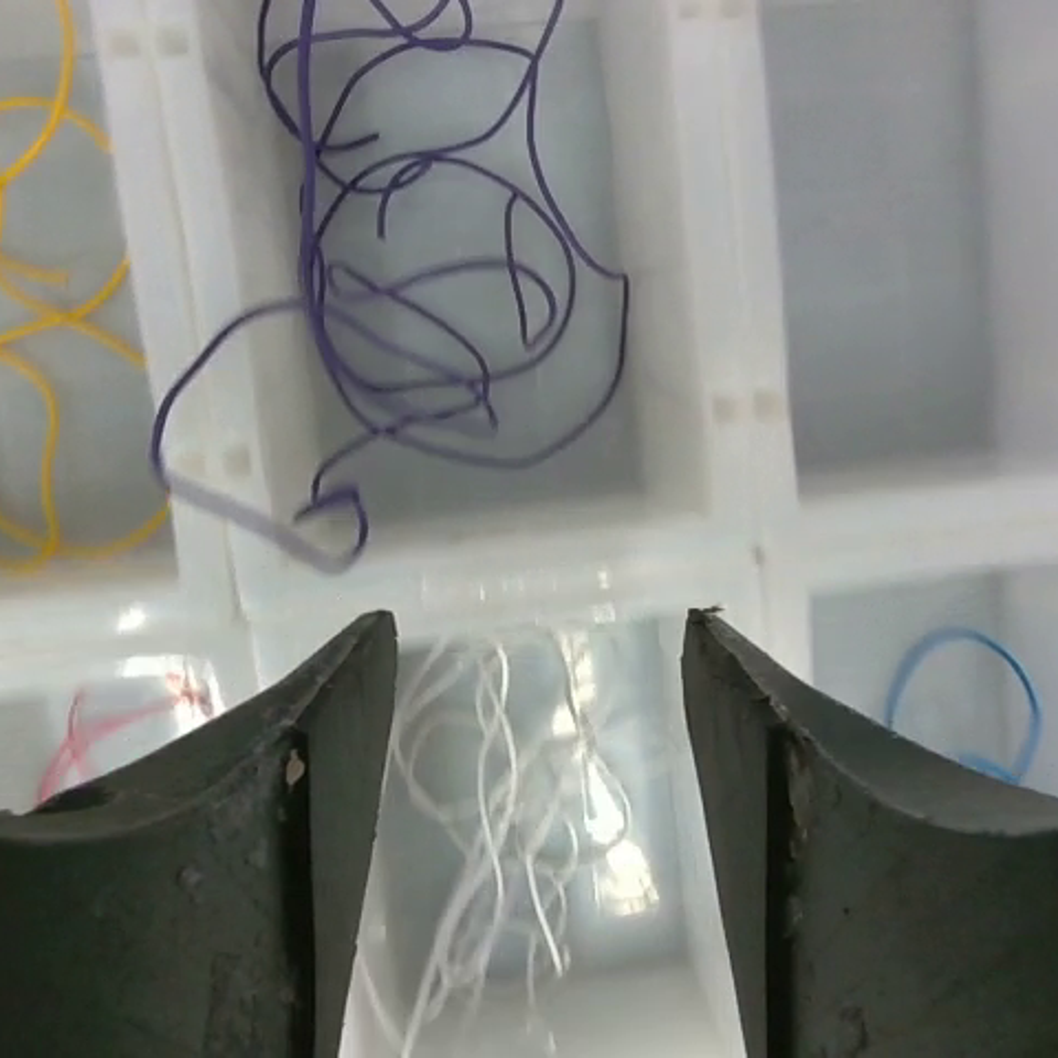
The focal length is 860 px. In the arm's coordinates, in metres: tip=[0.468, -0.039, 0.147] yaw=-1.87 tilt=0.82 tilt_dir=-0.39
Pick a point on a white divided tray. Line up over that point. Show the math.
White divided tray: pixel (990, 164)
Going straight down, the gripper lands at: (516, 593)
Offset right in the picture: about 0.157 m
Offset up in the picture: about 0.124 m
Picture right, in the arm's axes = (cos(yaw), sin(yaw)) = (cos(-1.87), sin(-1.87)) = (-0.295, -0.956)
Picture up, in the arm's axes = (-sin(yaw), cos(yaw)) = (0.956, -0.295)
Move = offset right * picture right + offset up * picture up = 0.157 * (-0.295, -0.956) + 0.124 * (0.956, -0.295) = (0.072, -0.187) m
New position = tip + move = (0.468, -0.039) + (0.072, -0.187) = (0.540, -0.226) m
Length of the move = sqrt(0.072^2 + (-0.187)^2) = 0.200 m
Lined up already (within 0.02 m)? 0.200 >= 0.02, so no
